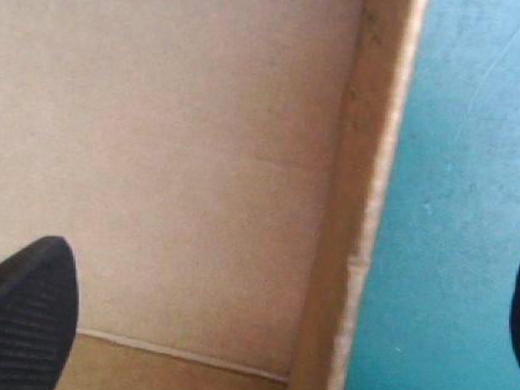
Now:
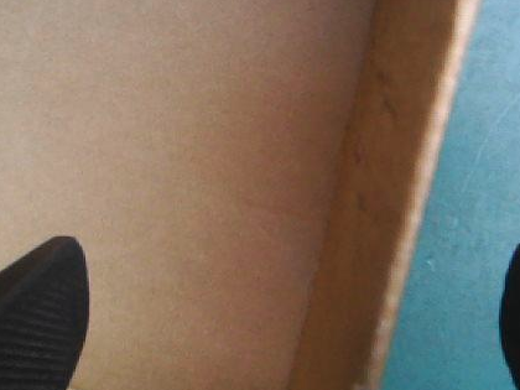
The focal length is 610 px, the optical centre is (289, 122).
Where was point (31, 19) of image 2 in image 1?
out of view
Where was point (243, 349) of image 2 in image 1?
[258, 291]
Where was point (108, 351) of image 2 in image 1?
[136, 296]
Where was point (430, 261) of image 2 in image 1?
[427, 205]
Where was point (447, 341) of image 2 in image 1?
[445, 277]
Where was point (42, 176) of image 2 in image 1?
[69, 140]
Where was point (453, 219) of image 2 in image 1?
[448, 166]
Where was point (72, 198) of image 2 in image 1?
[97, 159]
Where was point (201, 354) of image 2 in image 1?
[220, 297]
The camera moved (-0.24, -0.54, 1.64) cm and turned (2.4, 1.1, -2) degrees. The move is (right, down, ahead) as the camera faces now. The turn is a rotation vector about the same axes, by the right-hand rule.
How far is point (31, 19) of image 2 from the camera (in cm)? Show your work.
Match in image 1: out of view, so can't triangulate
Depth by eye ≈ 20.5 cm
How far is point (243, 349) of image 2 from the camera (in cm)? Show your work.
Match in image 1: (258, 291)
Lens distortion: small
With the camera's turn undone = (258, 291) rotated by (-2.4, -1.1, 2) degrees = (239, 318)
Shift in y = 318 − 349 = -31 px
Pixels from centre = 318 − 122 = 196 px
Depth = (focal length × move down − pixels from centre × move ahead) ÷ shift = (610 × (-0.54) − 196 × 1.64) ÷ (-31) = (-329.4 − 321.44) ÷ (-31) = -650.84 ÷ (-31) = 21.0 cm
